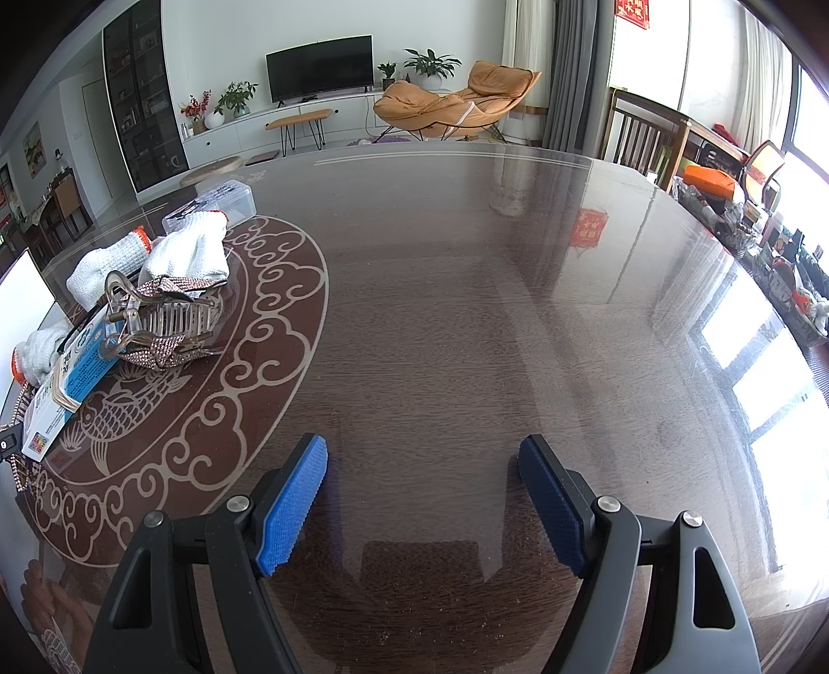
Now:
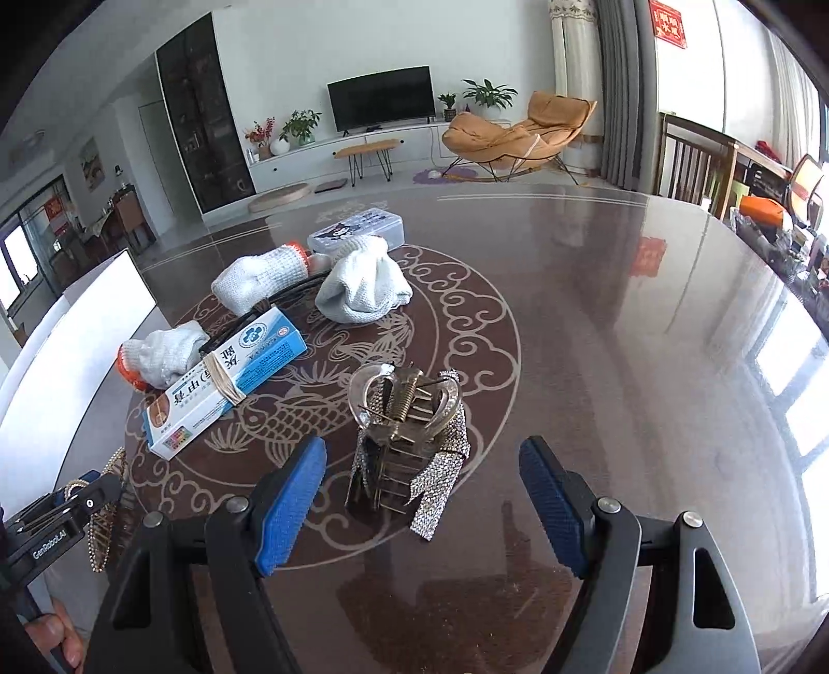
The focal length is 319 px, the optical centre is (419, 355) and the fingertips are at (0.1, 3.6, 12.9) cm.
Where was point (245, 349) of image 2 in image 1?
[75, 354]
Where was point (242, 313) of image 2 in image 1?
[89, 308]
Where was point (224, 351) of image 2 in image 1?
[66, 355]
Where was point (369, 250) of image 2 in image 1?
[192, 229]
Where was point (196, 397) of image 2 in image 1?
[44, 404]
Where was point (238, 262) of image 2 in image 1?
[85, 257]
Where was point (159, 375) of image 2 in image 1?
[32, 374]
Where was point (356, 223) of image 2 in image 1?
[206, 199]
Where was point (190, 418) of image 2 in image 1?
[40, 425]
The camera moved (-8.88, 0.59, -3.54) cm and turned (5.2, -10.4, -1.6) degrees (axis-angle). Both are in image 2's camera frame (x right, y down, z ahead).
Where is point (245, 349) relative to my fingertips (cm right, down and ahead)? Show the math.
Match in image 1: (75, 354)
Lens distortion: too large to triangulate
Estimated depth ≈ 20.3 cm
Right of the camera ≈ -12.4 cm
Down from the camera ≈ -0.5 cm
Offset = (right, down, depth) - fingertips = (-12.4, -0.5, 20.3) - (0.1, 3.6, 12.9) = (-12.5, -4.1, 7.4) cm
Would closing now pinch that exact spot? no
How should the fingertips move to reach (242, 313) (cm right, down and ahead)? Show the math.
Match in image 1: (89, 308)
Lens distortion: too large to triangulate
Estimated depth ≈ 23.5 cm
Right of the camera ≈ -14.7 cm
Down from the camera ≈ -3.5 cm
Offset = (right, down, depth) - fingertips = (-14.7, -3.5, 23.5) - (0.1, 3.6, 12.9) = (-14.8, -7.1, 10.6) cm
Would closing now pinch that exact spot? no
